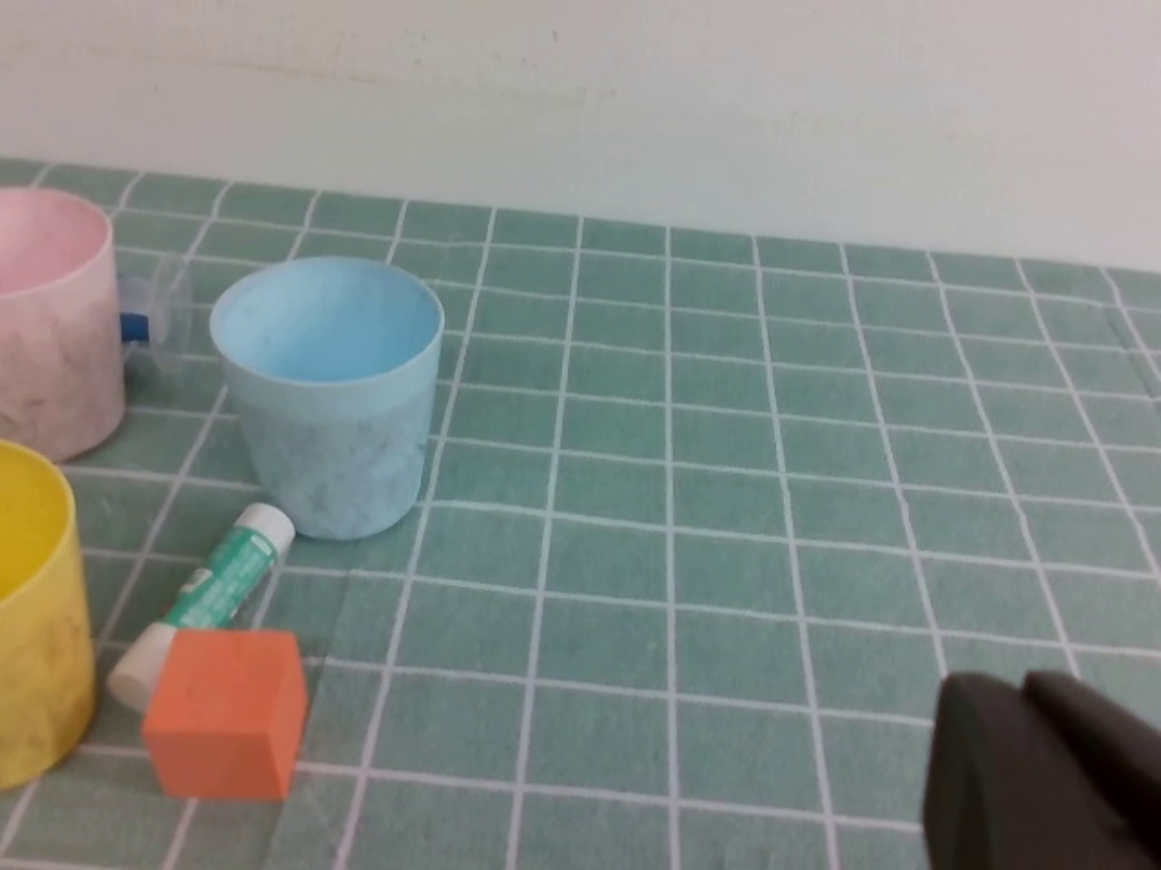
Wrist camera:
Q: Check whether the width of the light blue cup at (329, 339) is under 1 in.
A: no
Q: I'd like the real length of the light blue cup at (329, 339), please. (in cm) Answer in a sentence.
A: Along its longest axis, the light blue cup at (329, 339) measures 10.4 cm.
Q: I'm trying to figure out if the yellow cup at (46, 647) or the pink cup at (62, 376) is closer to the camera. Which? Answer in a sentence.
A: The yellow cup at (46, 647) and the pink cup at (62, 376) differ in depth, and the closer of them is the yellow cup.
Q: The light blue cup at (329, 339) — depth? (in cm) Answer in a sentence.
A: The light blue cup at (329, 339) appears at a camera distance of 42.5 cm.
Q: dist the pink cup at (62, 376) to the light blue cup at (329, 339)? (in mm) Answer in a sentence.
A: The Euclidean distance from the pink cup at (62, 376) to the light blue cup at (329, 339) measures 98 mm.
